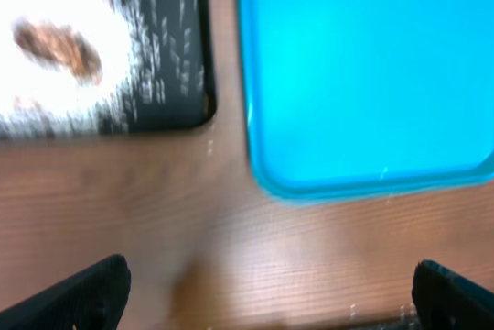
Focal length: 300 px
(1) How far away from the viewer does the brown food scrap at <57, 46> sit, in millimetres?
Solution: 245 mm.
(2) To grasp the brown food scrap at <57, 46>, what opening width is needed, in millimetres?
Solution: 33 mm.
